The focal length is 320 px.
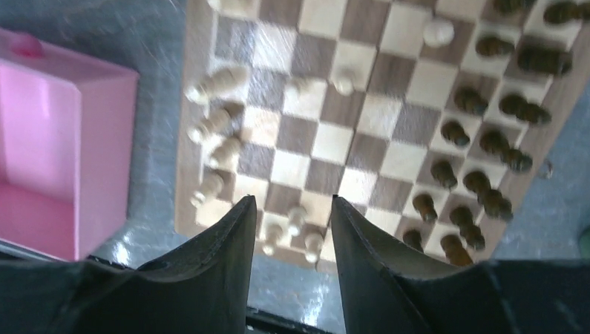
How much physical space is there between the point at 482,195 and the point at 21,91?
0.410m

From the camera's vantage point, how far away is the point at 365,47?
0.738ft

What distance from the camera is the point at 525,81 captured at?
21.9 cm

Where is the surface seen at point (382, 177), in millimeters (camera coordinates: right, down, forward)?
(72, 9, 261)

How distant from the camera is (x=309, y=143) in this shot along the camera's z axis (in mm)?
259

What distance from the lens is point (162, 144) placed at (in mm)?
308

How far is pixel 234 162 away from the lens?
276mm

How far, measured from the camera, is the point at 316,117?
0.819 ft

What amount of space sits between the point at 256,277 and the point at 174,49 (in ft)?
0.807

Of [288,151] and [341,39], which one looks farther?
[288,151]

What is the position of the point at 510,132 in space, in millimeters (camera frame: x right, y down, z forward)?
(160, -26, 234)

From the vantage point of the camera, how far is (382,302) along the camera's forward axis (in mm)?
62

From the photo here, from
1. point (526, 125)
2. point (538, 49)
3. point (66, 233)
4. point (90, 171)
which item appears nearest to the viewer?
point (538, 49)

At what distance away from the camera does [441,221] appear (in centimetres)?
26.8

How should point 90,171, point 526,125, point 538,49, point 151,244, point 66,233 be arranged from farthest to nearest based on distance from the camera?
1. point 151,244
2. point 66,233
3. point 90,171
4. point 526,125
5. point 538,49

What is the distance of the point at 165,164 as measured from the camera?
31.6cm

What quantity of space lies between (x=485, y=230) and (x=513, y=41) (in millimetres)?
149

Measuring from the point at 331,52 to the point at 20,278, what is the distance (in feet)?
0.737

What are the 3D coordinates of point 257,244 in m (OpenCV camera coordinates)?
(-0.036, 0.074, 0.307)

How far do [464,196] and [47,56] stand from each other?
0.357 metres

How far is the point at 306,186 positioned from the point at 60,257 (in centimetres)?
22.5

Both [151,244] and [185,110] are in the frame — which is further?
[151,244]
